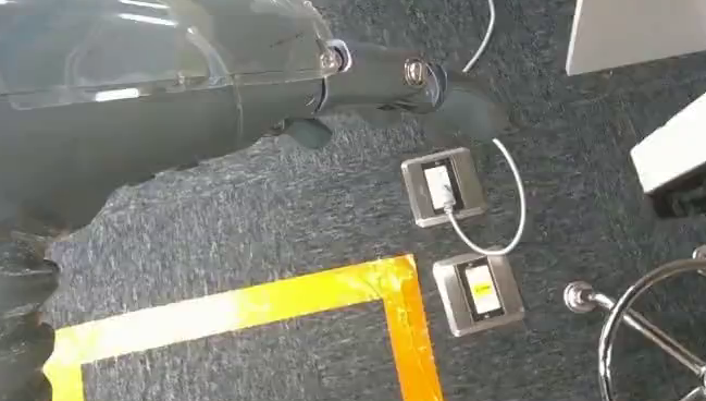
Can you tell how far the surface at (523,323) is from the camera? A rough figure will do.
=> 68 cm.
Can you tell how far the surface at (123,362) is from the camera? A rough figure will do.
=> 74 cm.
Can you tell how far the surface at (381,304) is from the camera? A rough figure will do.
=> 72 cm.
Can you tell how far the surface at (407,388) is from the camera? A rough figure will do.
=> 68 cm.
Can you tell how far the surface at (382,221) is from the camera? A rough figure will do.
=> 75 cm.
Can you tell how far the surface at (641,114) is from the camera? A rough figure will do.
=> 74 cm.
